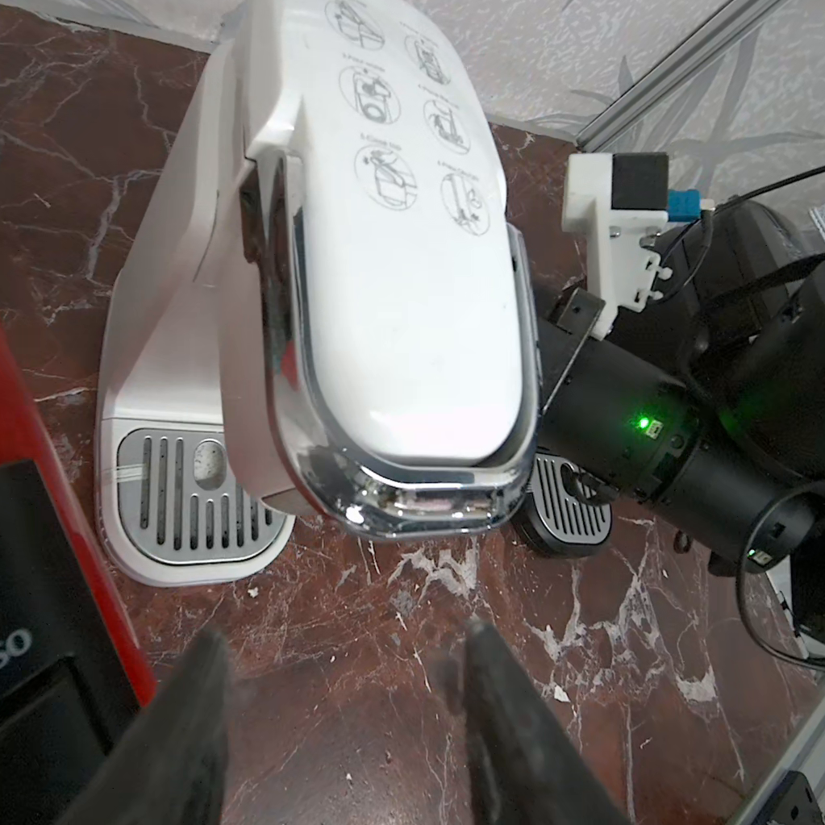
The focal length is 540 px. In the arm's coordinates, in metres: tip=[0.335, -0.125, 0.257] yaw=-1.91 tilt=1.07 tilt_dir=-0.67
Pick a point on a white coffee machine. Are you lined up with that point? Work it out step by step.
White coffee machine: at (321, 369)
Where the gripper would land if lowered straight down: (106, 667)
Offset right in the image ≈ 0.004 m
Offset up in the image ≈ 0.061 m
Image right, in the arm's axes = (cos(yaw), sin(yaw)) = (cos(-1.91), sin(-1.91)) = (-0.333, -0.943)
Image up, in the arm's axes = (-sin(yaw), cos(yaw)) = (0.943, -0.333)
Move = offset right * image right + offset up * image up = 0.004 * (-0.333, -0.943) + 0.061 * (0.943, -0.333) = (0.056, -0.024) m
New position = tip + move = (0.335, -0.125) + (0.056, -0.024) = (0.391, -0.149) m
Distance to move = sqrt(0.056^2 + (-0.024)^2) = 0.061 m
Lined up (within 0.02 m)? 0.061 >= 0.02, so no
